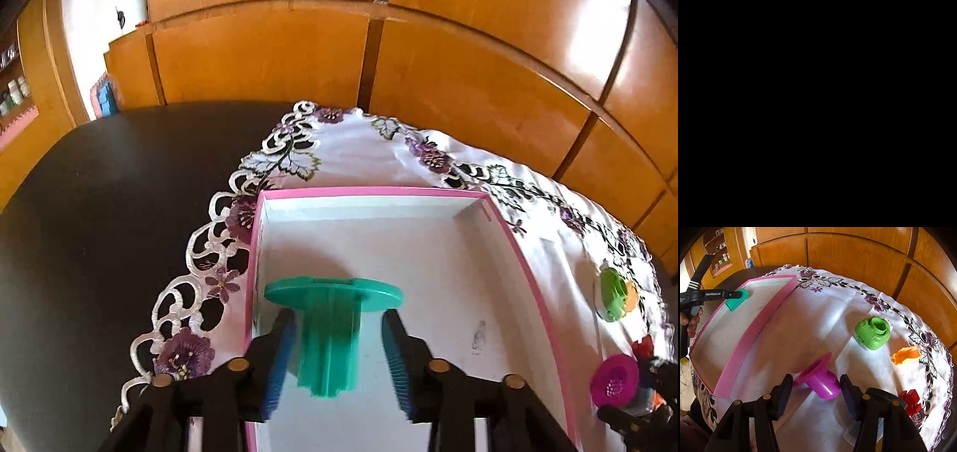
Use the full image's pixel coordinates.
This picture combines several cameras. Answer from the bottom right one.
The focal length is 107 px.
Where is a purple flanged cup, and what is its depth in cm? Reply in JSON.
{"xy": [823, 385], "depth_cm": 10.4}
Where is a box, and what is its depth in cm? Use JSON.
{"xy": [754, 330], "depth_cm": 14.7}
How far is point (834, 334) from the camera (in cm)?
16.6
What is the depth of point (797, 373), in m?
0.135
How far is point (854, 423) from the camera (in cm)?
10.3
